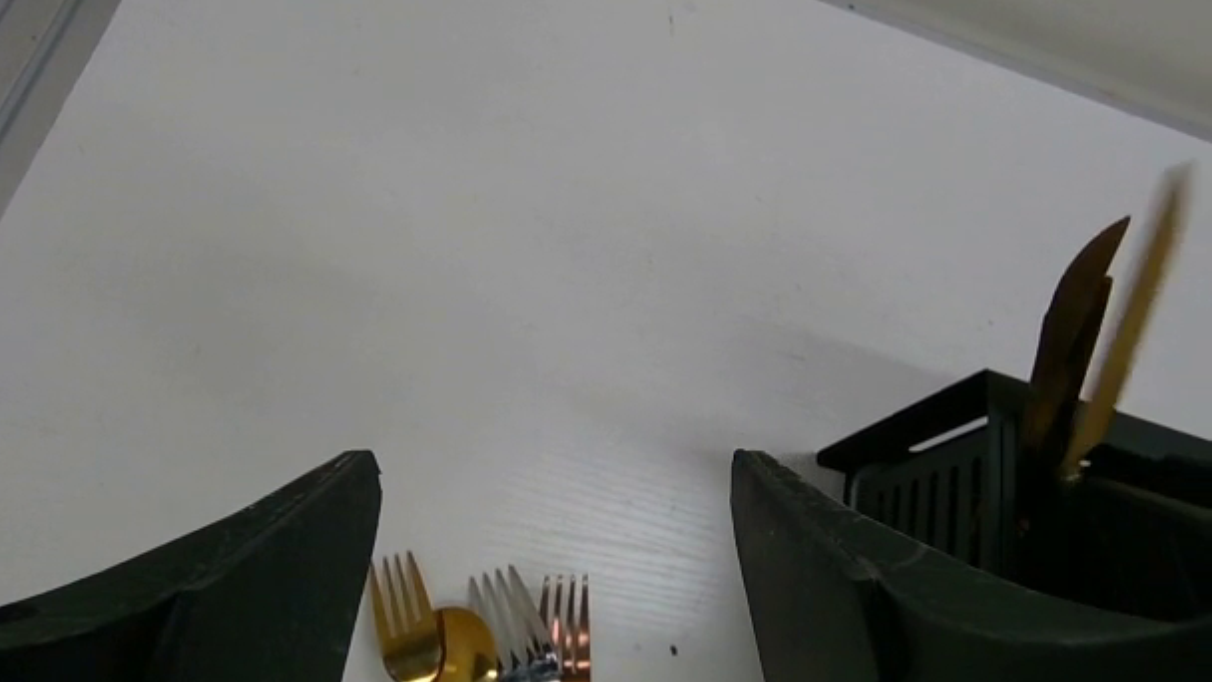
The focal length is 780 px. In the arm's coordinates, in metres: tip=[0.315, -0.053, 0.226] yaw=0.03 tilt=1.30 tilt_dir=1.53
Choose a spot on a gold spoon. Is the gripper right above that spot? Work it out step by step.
Gold spoon: pixel (469, 669)
Where the gripper would land: (450, 604)
Gap right in the image ~ 0.009 m
Gap up in the image ~ -0.026 m
Image right, in the arm's axes = (cos(yaw), sin(yaw)) = (cos(0.03), sin(0.03)) = (1.000, 0.030)
Image up, in the arm's axes = (-sin(yaw), cos(yaw)) = (-0.030, 1.000)
Move = gap right * image right + gap up * image up = 0.009 * (1.000, 0.030) + (-0.026) * (-0.030, 1.000) = (0.010, -0.026) m
New position = tip + move = (0.315, -0.053) + (0.010, -0.026) = (0.325, -0.079) m
Distance to move = sqrt(0.010**2 + (-0.026)**2) = 0.028 m
Lined up (within 0.02 m)? 0.028 >= 0.02, so no
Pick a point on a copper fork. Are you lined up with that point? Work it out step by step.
Copper fork: pixel (563, 601)
Where the gripper would land: (450, 604)
Gap right in the image ~ 0.050 m
Gap up in the image ~ 0.002 m
Image right, in the arm's axes = (cos(yaw), sin(yaw)) = (cos(0.03), sin(0.03)) = (1.000, 0.030)
Image up, in the arm's axes = (-sin(yaw), cos(yaw)) = (-0.030, 1.000)
Move = gap right * image right + gap up * image up = 0.050 * (1.000, 0.030) + 0.002 * (-0.030, 1.000) = (0.050, 0.004) m
New position = tip + move = (0.315, -0.053) + (0.050, 0.004) = (0.365, -0.049) m
Distance to move = sqrt(0.050**2 + 0.004**2) = 0.050 m
Lined up (within 0.02 m)? 0.050 >= 0.02, so no
